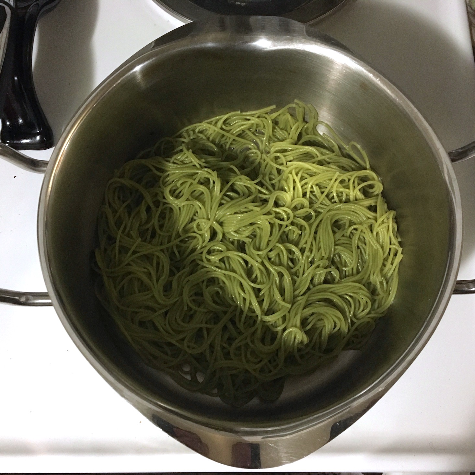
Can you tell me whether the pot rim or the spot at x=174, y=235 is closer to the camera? pot rim
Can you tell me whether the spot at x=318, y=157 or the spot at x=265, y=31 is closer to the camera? spot at x=265, y=31
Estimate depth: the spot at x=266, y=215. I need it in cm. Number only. 43.3
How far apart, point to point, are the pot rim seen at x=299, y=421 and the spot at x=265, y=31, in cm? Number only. 23.4
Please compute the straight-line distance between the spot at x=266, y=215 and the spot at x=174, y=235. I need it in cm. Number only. 6.6
